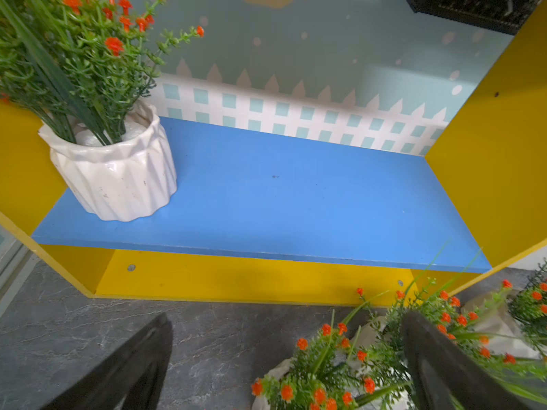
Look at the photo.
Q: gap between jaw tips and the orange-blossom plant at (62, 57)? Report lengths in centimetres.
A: 19.3 cm.
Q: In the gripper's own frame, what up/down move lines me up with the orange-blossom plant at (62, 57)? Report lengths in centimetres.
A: Up by 9.7 cm.
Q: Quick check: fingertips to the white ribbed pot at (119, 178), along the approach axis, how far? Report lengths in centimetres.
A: 11.5 cm.
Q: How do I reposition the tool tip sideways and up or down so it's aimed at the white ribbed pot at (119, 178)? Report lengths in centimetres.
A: Left by 13.8 cm / up by 1.6 cm.
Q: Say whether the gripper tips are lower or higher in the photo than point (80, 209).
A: Lower.
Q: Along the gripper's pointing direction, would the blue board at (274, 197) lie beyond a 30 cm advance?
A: No.
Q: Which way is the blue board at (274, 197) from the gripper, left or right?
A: Left.
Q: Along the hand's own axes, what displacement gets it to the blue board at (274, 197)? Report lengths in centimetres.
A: Left by 1.3 cm / down by 3.8 cm / forward by 19.1 cm.
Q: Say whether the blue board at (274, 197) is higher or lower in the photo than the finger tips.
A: Higher.
